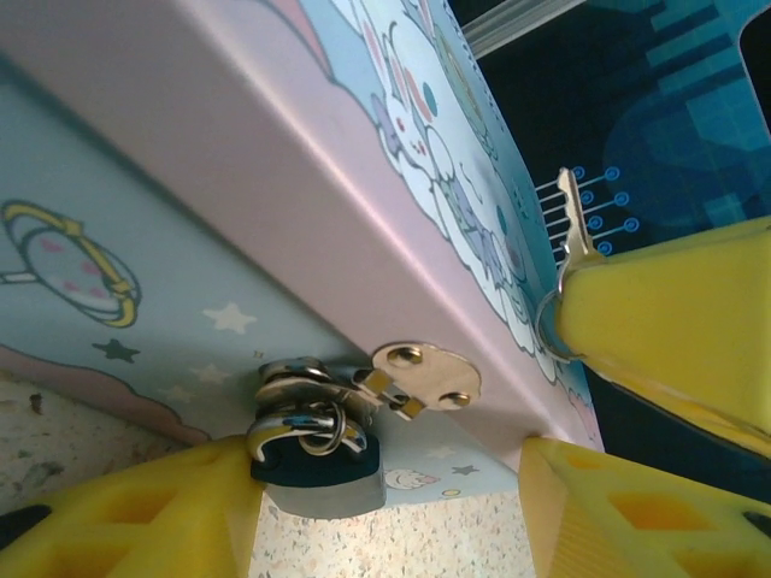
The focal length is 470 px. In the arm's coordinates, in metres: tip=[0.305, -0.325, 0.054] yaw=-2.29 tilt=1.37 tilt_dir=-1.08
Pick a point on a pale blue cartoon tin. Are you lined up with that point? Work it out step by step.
Pale blue cartoon tin: at (301, 181)
Going straight down, the gripper lands at: (391, 460)
Gap right in the picture ≈ -0.060 m
Gap up in the picture ≈ 0.006 m
Picture right, in the arm's axes = (cos(yaw), sin(yaw)) = (cos(-2.29), sin(-2.29)) = (-0.659, -0.752)
Picture up, in the arm's axes = (-sin(yaw), cos(yaw)) = (0.752, -0.659)
Move = gap right · picture right + gap up · picture up = -0.060 · (-0.659, -0.752) + 0.006 · (0.752, -0.659) = (0.044, 0.041) m
New position = tip + move = (0.305, -0.325) + (0.044, 0.041) = (0.349, -0.284) m
Distance to move = √(0.044² + 0.041²) = 0.060 m
Lined up (within 0.02 m)? 0.060 ≥ 0.02, so no
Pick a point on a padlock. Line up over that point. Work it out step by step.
Padlock: at (318, 464)
Going straight down, the gripper lands at: (391, 460)
Gap right in the picture ≈ -0.014 m
Gap up in the picture ≈ -0.003 m
Picture right, in the arm's axes = (cos(yaw), sin(yaw)) = (cos(-2.29), sin(-2.29)) = (-0.659, -0.752)
Picture up, in the arm's axes = (-sin(yaw), cos(yaw)) = (0.752, -0.659)
Move = gap right · picture right + gap up · picture up = -0.014 · (-0.659, -0.752) + (-0.003) · (0.752, -0.659) = (0.007, 0.013) m
New position = tip + move = (0.305, -0.325) + (0.007, 0.013) = (0.312, -0.312) m
Distance to move = √(0.007² + 0.013²) = 0.015 m
Lined up before the move (within 0.02 m)? 0.015 < 0.02, so yes
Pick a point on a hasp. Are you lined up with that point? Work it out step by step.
Hasp: at (424, 376)
Going straight down, the gripper lands at: (391, 460)
Gap right in the picture ≈ -0.022 m, ignoring height (the point only appears right of the landing spot because of the viewpoint)
Gap up in the picture ≈ 0.004 m
Picture right, in the arm's axes = (cos(yaw), sin(yaw)) = (cos(-2.29), sin(-2.29)) = (-0.659, -0.752)
Picture up, in the arm's axes = (-sin(yaw), cos(yaw)) = (0.752, -0.659)
Move = gap right · picture right + gap up · picture up = -0.022 · (-0.659, -0.752) + 0.004 · (0.752, -0.659) = (0.018, 0.014) m
New position = tip + move = (0.305, -0.325) + (0.018, 0.014) = (0.323, -0.311) m
Distance to move = √(0.018² + 0.014²) = 0.023 m
Lined up (within 0.02 m)? 0.023 ≥ 0.02, so no
